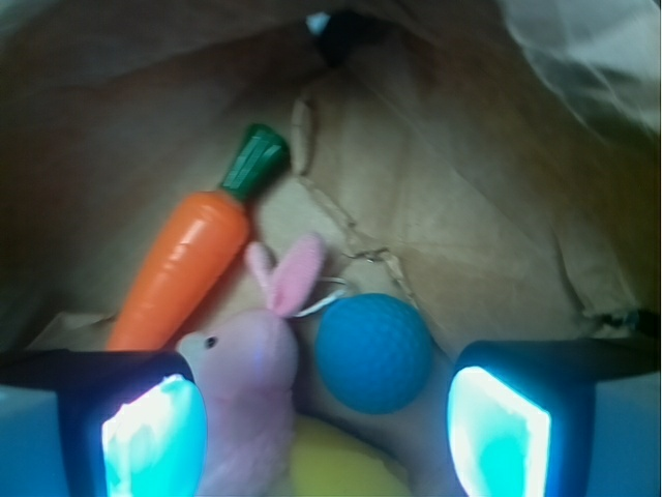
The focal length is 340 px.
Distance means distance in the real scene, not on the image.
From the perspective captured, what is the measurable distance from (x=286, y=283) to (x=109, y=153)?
88 mm

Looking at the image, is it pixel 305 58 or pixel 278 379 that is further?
pixel 305 58

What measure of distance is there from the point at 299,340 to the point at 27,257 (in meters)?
0.12

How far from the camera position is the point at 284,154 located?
138mm

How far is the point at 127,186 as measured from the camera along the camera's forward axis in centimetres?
14.1

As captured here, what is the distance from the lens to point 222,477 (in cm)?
9.8

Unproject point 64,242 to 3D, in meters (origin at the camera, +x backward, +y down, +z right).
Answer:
(-0.138, -0.005, -0.105)

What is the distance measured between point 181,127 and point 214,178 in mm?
25

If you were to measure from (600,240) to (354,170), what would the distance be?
0.10 m

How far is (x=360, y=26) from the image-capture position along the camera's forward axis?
0.13 meters

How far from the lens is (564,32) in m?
0.05

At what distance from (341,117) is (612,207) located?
10.5 centimetres

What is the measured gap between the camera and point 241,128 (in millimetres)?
147

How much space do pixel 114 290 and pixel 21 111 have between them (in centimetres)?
7.8

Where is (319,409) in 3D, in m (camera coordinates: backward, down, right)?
(-0.133, 0.061, 0.002)

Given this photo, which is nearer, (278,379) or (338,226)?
(278,379)

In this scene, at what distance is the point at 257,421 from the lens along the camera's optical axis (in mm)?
104

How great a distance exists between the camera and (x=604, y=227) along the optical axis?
0.370 feet

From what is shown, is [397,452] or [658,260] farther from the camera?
[397,452]

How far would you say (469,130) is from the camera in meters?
0.14

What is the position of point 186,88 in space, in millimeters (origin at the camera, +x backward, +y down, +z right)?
(-132, -66, -51)
